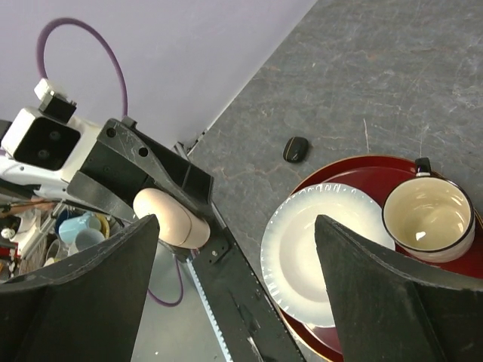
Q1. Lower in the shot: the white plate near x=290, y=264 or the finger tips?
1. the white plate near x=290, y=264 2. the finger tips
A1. 1

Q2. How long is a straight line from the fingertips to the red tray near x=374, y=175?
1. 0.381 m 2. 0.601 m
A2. 1

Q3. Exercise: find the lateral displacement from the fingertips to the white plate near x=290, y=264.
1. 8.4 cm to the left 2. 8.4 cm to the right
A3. 2

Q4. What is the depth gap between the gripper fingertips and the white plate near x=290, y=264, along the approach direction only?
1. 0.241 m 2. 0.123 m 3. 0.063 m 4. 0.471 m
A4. 2

